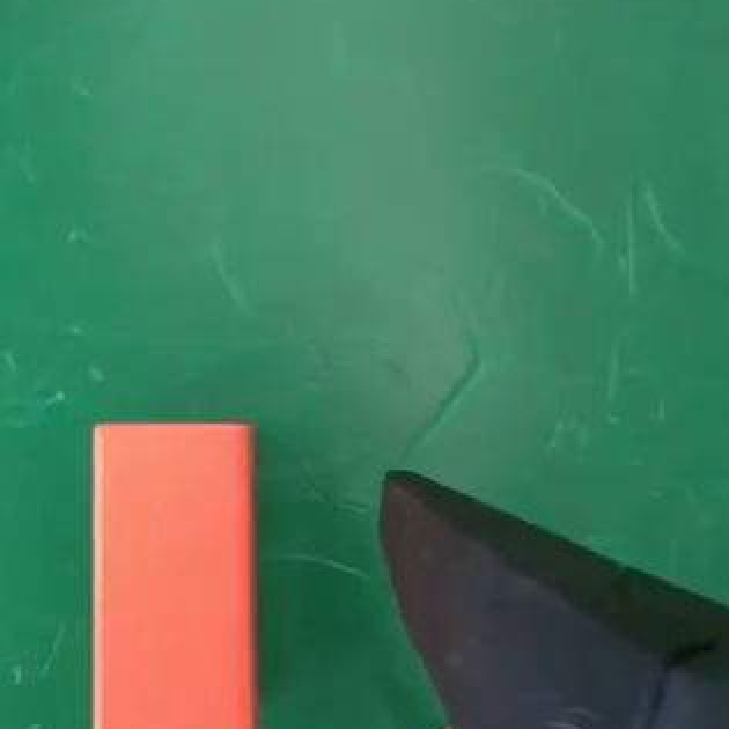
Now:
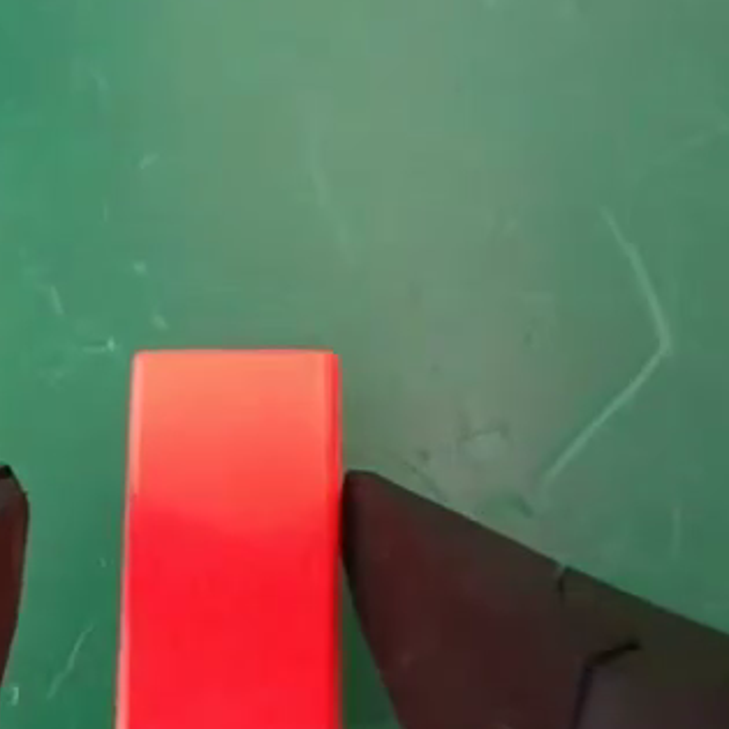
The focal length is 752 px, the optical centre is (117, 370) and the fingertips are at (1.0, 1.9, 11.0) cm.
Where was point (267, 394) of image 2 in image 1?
[200, 454]
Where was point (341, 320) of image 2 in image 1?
[248, 365]
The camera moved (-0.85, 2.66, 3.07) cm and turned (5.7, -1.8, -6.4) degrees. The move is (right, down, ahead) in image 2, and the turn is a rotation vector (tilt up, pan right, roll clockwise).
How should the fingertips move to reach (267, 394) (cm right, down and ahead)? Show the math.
In image 1: (200, 454)
Lens distortion: small
With the camera's turn undone = (200, 454) rotated by (-5.7, 1.8, 6.4) degrees = (211, 541)
Disparity in y = 541 - 394 = 147 px
Pixels from centre = 541 - 370 = 171 px
Depth = (focal length · move down - pixels from centre · move ahead) / disparity = (752 · 2.66 - 171 · 3.07) / 147 = (2000.32 - 524.97) / 147 = 1475.35 / 147 = 10.0 cm
Right of the camera = (x - centre x) · depth / focal length = (267 - 117) · 10.0 / 752 = 2.0 cm
Down from the camera = (y - centre y) · depth / focal length = (394 - 370) · 10.0 / 752 = 0.3 cm
Offset = (right, down, depth) - fingertips = (2.0, 0.3, 10.0) - (1.0, 1.9, 11.0) = (1.0, -1.6, -1.0) cm
Is that point where the fingertips would close? maybe
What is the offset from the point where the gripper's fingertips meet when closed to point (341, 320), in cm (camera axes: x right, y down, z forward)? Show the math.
In image 1: (248, 365)
Lens distortion: small
With the camera's turn undone = (248, 365) rotated by (-5.7, 1.8, 6.4) degrees = (269, 456)
Disparity in y = 456 - 320 = 136 px
Pixels from centre = 456 - 370 = 86 px
Depth = (focal length · move down - pixels from centre · move ahead) / disparity = (752 · 2.66 - 86 · 3.07) / 136 = (2000.32 - 264.02) / 136 = 1736.3 / 136 = 12.8 cm
Right of the camera = (x - centre x) · depth / focal length = (341 - 117) · 12.8 / 752 = 3.8 cm
Down from the camera = (y - centre y) · depth / focal length = (320 - 370) · 12.8 / 752 = -0.9 cm
Offset = (right, down, depth) - fingertips = (3.8, -0.9, 12.8) - (1.0, 1.9, 11.0) = (2.8, -2.8, 1.8) cm
Is that point where the fingertips would close? no
